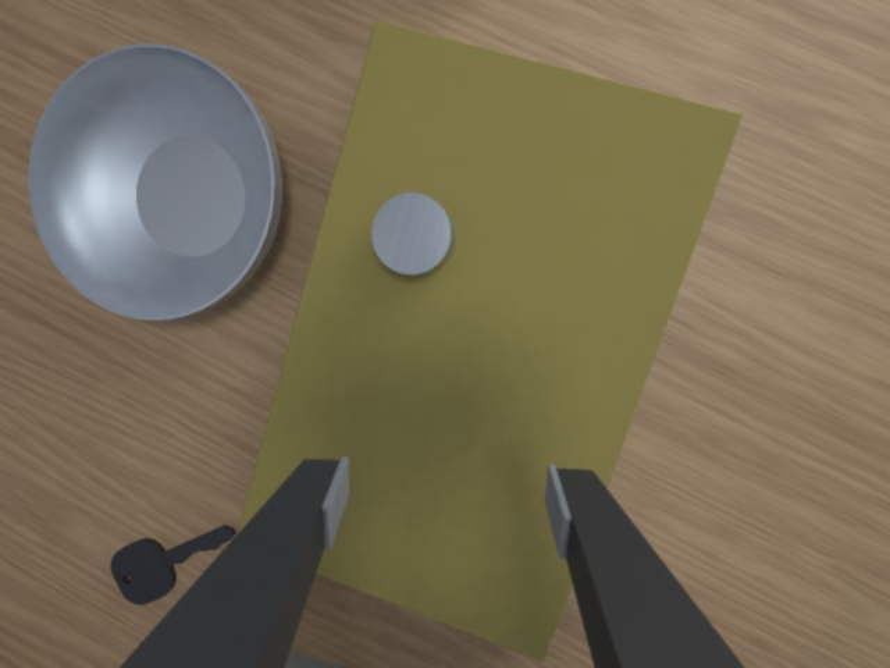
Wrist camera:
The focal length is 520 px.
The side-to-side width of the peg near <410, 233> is 2.4 centimetres.
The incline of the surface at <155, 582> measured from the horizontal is 0°.
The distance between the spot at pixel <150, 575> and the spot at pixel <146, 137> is 17.5 centimetres.
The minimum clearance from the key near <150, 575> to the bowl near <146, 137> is 8.6 centimetres.
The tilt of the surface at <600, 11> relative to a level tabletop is 0°.
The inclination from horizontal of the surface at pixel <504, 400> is 0°.
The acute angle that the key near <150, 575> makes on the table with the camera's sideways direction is 26°.
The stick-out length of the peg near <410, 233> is 1.2 centimetres.
